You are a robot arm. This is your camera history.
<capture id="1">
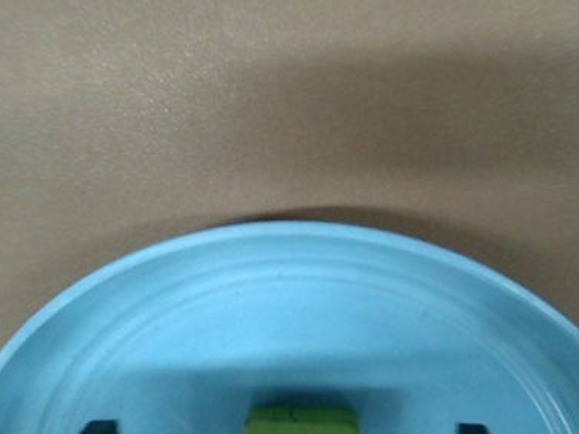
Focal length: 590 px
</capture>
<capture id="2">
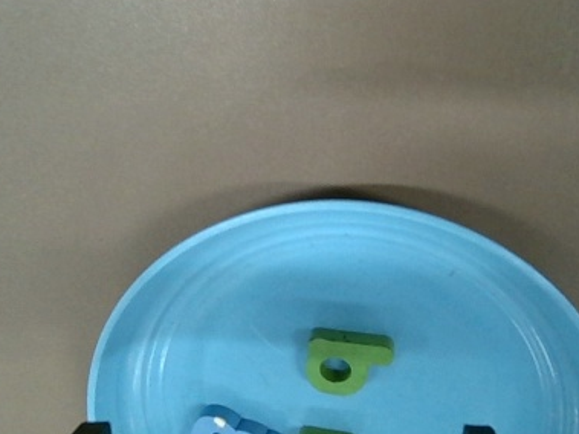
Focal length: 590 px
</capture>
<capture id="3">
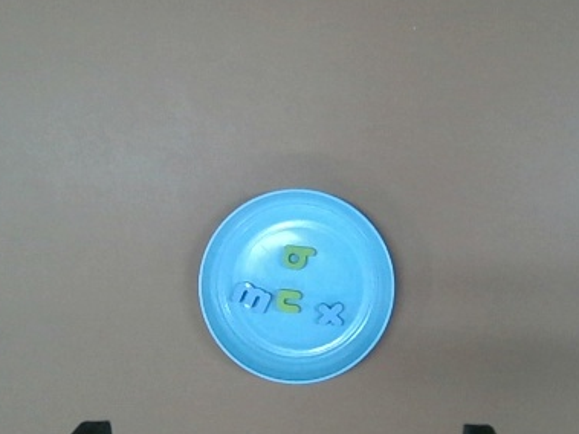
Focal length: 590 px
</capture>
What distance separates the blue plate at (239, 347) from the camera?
About 61.9 cm.
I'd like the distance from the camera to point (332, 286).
About 62.0 cm.
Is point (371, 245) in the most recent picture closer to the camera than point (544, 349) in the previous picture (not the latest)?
No.
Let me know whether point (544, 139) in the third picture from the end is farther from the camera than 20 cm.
No.
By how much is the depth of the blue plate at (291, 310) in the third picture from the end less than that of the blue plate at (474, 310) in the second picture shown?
5.1 cm.
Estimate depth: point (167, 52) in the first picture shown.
About 16.1 cm.
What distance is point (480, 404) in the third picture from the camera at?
About 61.4 cm.
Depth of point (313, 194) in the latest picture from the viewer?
About 59.9 cm.
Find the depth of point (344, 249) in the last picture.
About 61.9 cm.
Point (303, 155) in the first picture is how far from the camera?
About 16.1 cm.
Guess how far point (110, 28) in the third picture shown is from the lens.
About 64.0 cm.
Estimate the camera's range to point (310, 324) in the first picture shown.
About 16.5 cm.
